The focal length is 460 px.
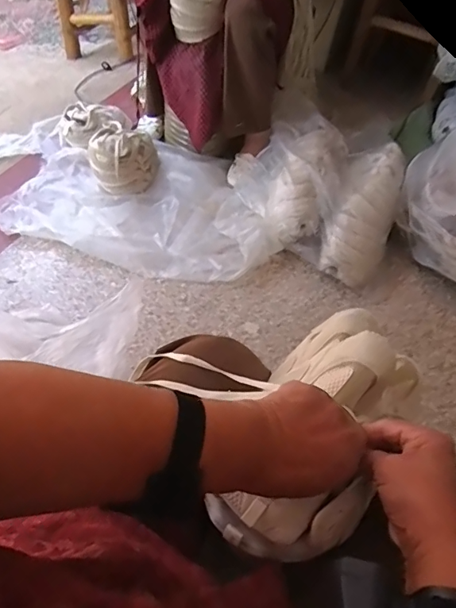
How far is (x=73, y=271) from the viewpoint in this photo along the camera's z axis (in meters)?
1.100

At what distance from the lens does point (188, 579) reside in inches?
13.53

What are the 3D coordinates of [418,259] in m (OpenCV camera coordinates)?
(0.469, -0.110, 1.199)

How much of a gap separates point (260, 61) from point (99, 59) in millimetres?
911

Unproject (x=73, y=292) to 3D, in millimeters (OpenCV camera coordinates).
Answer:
(-363, -26, 1054)

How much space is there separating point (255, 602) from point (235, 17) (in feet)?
3.552

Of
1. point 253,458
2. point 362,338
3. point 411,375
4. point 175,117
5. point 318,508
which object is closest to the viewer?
point 253,458

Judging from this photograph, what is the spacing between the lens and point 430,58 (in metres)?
1.436

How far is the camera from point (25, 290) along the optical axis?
1.053 metres

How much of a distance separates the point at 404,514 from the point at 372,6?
1.573m

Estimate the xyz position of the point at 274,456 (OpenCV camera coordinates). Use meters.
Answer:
(0.032, 0.109, 0.330)

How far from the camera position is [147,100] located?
1.301 m

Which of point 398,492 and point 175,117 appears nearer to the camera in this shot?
point 398,492

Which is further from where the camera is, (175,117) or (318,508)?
(175,117)

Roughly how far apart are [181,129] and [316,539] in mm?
1178

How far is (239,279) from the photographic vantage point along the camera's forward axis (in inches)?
44.03

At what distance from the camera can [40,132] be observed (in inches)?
53.57

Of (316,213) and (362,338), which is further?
(316,213)

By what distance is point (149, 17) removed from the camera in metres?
1.061

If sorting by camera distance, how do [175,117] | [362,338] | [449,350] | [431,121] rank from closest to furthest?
[362,338] < [449,350] < [175,117] < [431,121]

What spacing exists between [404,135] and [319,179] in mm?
569

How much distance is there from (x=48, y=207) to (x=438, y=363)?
101.9 centimetres

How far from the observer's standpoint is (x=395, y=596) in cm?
30.1
